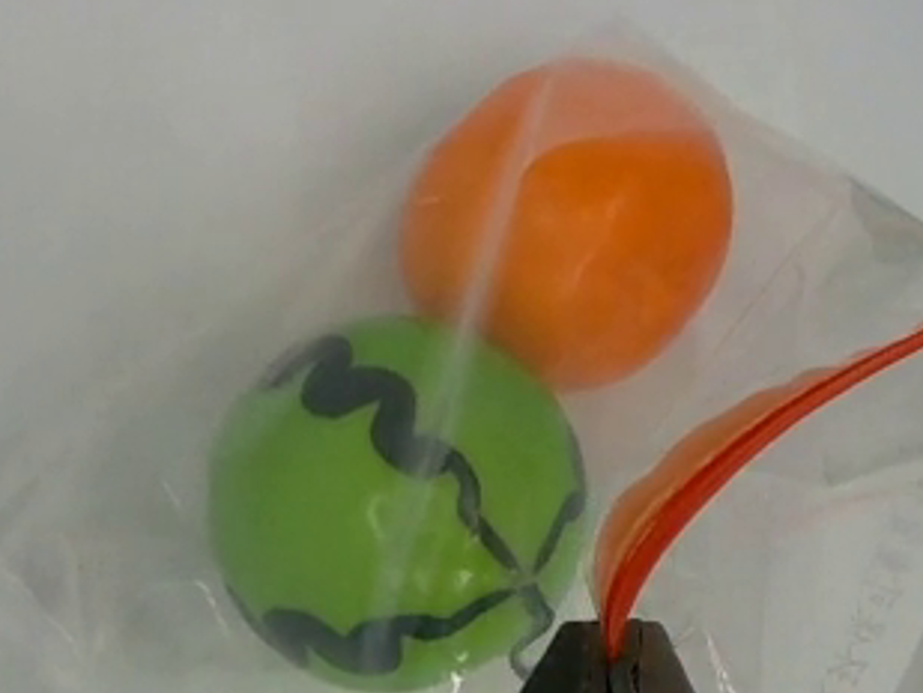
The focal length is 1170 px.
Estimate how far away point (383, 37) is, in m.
0.321
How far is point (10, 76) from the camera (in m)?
0.279
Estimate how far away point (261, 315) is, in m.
0.297
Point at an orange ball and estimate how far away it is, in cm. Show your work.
Position in the image: (572, 210)
Edges: (442, 138), (709, 290)
Apparent size = √((709 - 442)² + (290 - 138)²) = 307 px
Real size ≈ 7.9 cm
Distance = focal length × real size / apparent size = 1170 × 7.9 / 307 = 30.1 cm
